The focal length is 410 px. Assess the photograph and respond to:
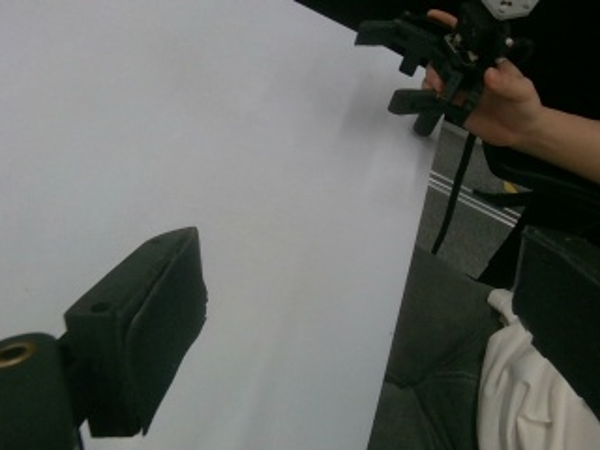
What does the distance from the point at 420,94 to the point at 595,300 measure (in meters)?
0.310

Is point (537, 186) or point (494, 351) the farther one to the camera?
point (537, 186)

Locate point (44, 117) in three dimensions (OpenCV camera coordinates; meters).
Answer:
(-0.211, -0.089, 0.345)

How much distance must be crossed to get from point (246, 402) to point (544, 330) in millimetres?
225

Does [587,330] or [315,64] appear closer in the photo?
[587,330]

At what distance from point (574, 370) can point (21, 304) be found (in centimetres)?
29.8

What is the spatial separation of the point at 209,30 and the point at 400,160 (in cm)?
26.4

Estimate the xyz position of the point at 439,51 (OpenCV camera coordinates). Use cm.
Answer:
(13.9, -17.2, 39.6)

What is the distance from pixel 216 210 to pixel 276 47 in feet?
0.833

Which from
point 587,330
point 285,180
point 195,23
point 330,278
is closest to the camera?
point 587,330

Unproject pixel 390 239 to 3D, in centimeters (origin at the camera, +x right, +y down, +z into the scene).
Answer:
(8.7, 1.3, 38.4)

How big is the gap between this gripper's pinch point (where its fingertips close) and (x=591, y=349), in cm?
5.8

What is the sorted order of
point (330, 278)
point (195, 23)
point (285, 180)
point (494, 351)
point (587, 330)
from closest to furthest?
point (587, 330) < point (330, 278) < point (285, 180) < point (494, 351) < point (195, 23)

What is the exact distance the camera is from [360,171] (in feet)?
1.383

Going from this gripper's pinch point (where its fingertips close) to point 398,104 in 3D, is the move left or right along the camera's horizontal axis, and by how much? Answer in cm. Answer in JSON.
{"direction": "right", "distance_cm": 7.0}

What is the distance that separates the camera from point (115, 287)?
0.070 metres

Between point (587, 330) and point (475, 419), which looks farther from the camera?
point (475, 419)

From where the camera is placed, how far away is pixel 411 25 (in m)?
0.405

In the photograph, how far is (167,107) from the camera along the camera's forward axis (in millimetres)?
390

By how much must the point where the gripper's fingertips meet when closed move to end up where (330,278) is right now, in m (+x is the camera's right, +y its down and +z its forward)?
(0.011, 0.037, 0.227)

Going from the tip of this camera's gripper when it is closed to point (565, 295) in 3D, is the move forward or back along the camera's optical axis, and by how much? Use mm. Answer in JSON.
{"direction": "back", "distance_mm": 35}

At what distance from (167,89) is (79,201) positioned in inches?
5.95

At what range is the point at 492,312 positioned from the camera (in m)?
0.494

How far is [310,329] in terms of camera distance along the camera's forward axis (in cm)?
31.0

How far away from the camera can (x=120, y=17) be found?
0.438m

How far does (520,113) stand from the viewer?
0.405m

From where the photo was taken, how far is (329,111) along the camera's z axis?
0.457 m
